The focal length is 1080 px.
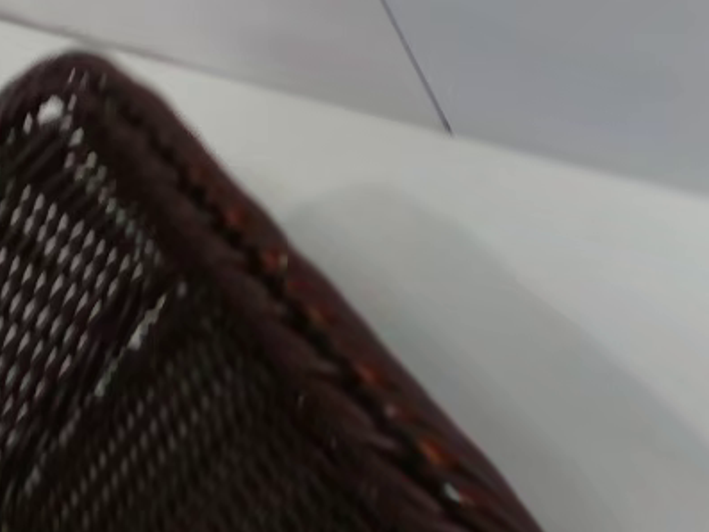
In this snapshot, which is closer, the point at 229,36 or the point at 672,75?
the point at 672,75

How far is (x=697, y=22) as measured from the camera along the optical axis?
324 millimetres

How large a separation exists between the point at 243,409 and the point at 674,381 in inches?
6.29

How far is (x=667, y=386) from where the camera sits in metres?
0.370

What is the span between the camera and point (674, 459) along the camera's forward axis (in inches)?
14.00

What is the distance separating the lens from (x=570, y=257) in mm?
416

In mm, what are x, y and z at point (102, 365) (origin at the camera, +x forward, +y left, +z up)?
(457, 107, -42)

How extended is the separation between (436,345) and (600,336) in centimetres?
6.2

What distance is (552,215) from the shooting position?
432 mm

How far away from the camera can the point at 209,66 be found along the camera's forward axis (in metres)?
0.575

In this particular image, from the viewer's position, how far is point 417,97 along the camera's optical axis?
1.529 ft

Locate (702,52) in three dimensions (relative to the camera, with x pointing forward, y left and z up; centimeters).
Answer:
(33.4, -10.5, 6.5)

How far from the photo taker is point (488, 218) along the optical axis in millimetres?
445

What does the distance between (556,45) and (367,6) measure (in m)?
0.085

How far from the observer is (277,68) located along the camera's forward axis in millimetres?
524

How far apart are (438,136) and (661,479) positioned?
18.9cm

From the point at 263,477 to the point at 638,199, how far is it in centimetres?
17.6

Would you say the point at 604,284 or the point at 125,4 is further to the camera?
the point at 125,4

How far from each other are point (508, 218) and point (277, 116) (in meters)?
0.151

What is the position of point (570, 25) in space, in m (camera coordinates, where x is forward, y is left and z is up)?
(0.362, -0.071, 0.079)
